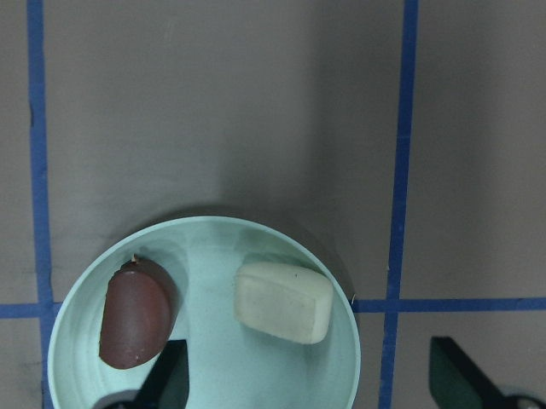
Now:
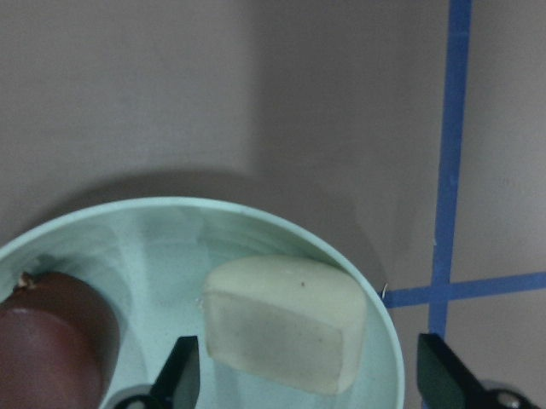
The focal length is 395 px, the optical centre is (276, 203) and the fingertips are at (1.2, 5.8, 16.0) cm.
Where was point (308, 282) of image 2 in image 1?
[299, 274]
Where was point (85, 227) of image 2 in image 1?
[170, 232]
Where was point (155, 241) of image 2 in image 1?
[208, 247]
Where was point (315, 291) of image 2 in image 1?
[303, 279]
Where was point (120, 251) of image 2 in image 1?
[186, 251]
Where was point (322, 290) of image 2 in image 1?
[307, 279]
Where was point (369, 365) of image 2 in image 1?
[339, 349]
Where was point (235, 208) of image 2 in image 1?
[260, 228]
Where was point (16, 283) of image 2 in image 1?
[128, 260]
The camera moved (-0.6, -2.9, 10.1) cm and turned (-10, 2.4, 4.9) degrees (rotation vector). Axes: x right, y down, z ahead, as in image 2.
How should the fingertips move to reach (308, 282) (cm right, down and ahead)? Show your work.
Same point in image 1: (299, 274)
Lens distortion: small
Corrected for the turn = (299, 274) rotated by (10, -2.4, -4.9) degrees = (285, 203)
Shift in y = 203 - 282 = -79 px
Pixels from centre = 203 - 203 = 0 px
Depth = (focal length · move down - pixels from centre · move ahead) / shift = (395 · (-2.9) - 0 · 10.1) / (-79) = (-1145.5 - 0) / (-79) = -1145.5 / (-79) = 14.5 cm
Right of the camera = (x - centre x) · depth / focal length = (308 - 276) · 14.5 / 395 = 1.2 cm
Down from the camera = (y - centre y) · depth / focal length = (282 - 203) · 14.5 / 395 = 2.9 cm
From the fingertips = (right, down, depth) - fingertips = (1.2, 2.9, 14.5) - (1.2, 5.8, 16.0) = (0.0, -2.9, -1.5) cm
Between the fingers? no
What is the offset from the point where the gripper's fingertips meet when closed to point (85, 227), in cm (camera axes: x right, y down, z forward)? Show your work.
Same point in image 1: (170, 232)
Lens distortion: small
Corrected for the turn = (170, 232) rotated by (10, -2.4, -4.9) degrees = (152, 173)
Shift in x = 152 - 85 = 67 px
Pixels from centre = 152 - 276 = -124 px
Depth = (focal length · move right - pixels from centre · move ahead) / shift = (395 · (-0.6) - (-124) · 10.1) / 67 = (-237 - (-1252.4)) / 67 = 1015.4 / 67 = 15.2 cm
Right of the camera = (x - centre x) · depth / focal length = (85 - 276) · 15.2 / 395 = -7.3 cm
Down from the camera = (y - centre y) · depth / focal length = (227 - 203) · 15.2 / 395 = 0.9 cm
From the fingertips = (right, down, depth) - fingertips = (-7.3, 0.9, 15.2) - (1.2, 5.8, 16.0) = (-8.5, -4.9, -0.8) cm
Between the fingers? no
